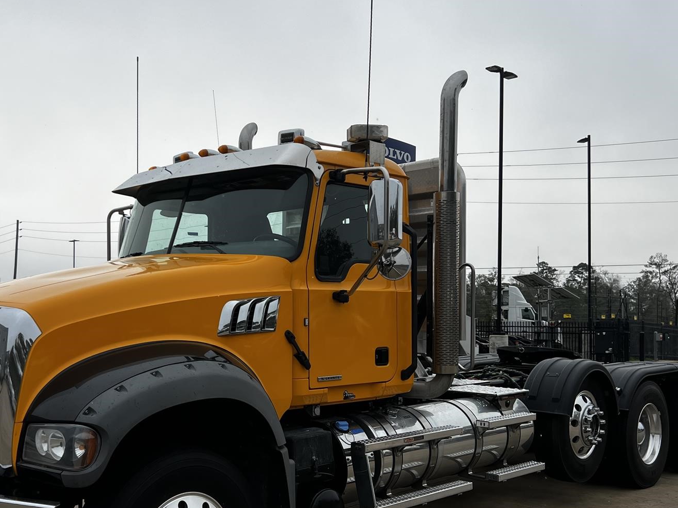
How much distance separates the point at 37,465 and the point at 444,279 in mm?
3356

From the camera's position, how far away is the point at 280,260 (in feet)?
14.9

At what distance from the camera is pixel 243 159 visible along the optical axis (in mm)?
4886

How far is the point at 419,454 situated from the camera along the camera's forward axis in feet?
17.3

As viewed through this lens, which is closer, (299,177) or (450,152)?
(299,177)

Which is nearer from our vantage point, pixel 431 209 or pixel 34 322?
pixel 34 322

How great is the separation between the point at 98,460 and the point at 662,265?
214 ft

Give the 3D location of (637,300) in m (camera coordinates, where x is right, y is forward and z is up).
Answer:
(19.99, 53.84, -3.16)

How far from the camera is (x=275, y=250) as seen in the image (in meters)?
4.59

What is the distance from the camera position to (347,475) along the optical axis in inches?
188

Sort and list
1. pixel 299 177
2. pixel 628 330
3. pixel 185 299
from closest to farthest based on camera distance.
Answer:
1. pixel 185 299
2. pixel 299 177
3. pixel 628 330

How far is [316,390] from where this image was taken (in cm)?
465

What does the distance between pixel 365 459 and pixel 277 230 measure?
149 cm

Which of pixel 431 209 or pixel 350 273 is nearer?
pixel 350 273

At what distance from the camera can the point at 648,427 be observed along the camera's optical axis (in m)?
7.98

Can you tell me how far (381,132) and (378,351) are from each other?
146cm

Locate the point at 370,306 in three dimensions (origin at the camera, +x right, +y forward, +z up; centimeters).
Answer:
(20, 504, -34)

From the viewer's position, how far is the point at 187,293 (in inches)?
159

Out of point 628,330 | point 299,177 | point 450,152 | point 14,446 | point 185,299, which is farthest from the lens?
point 628,330

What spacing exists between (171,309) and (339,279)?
1243 mm

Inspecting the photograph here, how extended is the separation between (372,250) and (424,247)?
1.00 metres

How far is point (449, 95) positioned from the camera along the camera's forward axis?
19.3 feet

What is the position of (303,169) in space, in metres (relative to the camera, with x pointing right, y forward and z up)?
(-0.22, 4.78, 0.51)
